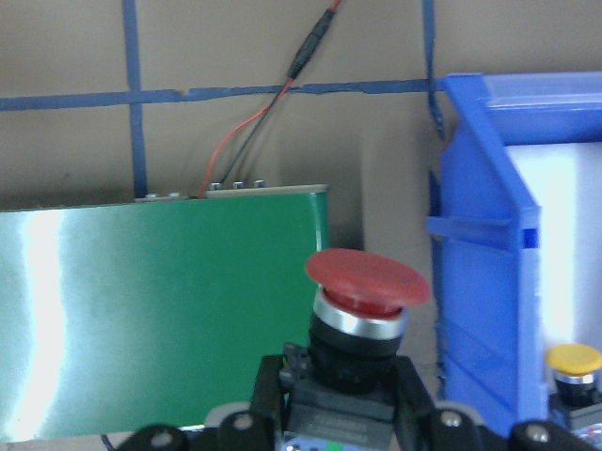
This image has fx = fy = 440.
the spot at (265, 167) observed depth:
35.5 centimeters
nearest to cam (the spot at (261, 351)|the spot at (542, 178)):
The spot at (261, 351)
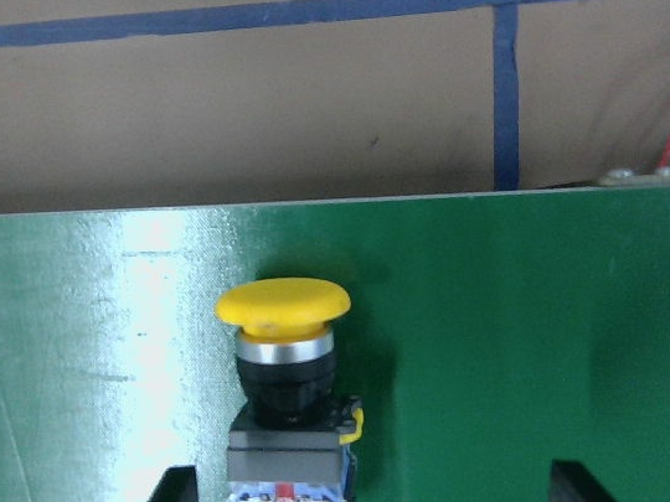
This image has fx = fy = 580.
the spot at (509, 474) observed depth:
18.4 centimeters
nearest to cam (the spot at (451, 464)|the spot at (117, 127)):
The spot at (451, 464)
